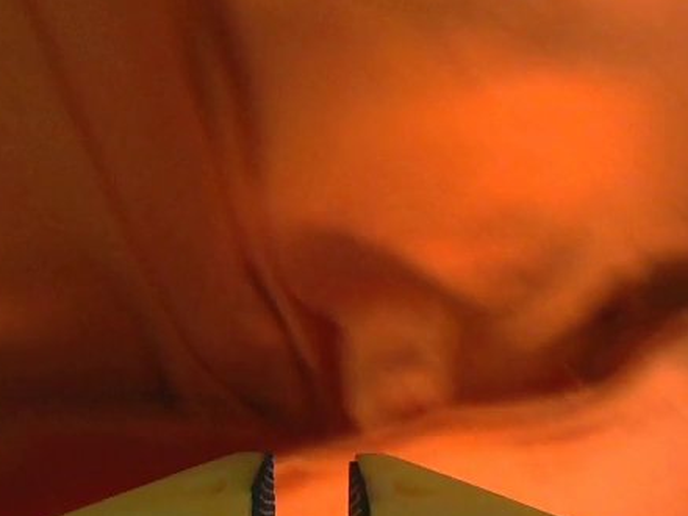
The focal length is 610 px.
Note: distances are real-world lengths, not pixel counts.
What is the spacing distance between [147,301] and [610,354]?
118 mm

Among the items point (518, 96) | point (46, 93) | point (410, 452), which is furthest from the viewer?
point (410, 452)

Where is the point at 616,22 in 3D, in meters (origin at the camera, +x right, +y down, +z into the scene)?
(0.051, -0.044, 0.117)

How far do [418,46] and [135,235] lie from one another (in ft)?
0.181

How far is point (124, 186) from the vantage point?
0.293ft

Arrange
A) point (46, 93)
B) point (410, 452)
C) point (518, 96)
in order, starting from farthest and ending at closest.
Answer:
point (410, 452), point (518, 96), point (46, 93)

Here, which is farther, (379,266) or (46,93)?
(379,266)

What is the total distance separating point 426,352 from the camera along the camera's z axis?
12.9 centimetres

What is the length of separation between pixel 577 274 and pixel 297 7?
0.293 feet

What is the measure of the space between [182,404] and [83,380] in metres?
0.018

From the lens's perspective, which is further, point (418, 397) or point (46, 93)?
point (418, 397)

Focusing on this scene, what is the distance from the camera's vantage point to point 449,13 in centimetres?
10.1

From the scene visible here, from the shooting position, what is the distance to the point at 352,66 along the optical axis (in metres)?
0.097

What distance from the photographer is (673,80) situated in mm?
130

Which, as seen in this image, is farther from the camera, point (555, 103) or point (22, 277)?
point (555, 103)

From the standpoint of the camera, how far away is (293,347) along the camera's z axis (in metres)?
0.113

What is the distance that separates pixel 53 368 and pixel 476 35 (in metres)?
0.089

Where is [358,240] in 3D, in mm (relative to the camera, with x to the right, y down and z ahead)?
(3, -3, 112)

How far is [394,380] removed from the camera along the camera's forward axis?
12.8cm

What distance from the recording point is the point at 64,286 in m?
0.091

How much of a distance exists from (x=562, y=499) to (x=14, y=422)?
0.143m

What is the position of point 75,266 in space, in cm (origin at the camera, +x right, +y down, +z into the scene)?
(-4.1, 0.1, 9.1)

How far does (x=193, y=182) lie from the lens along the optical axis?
0.093 metres
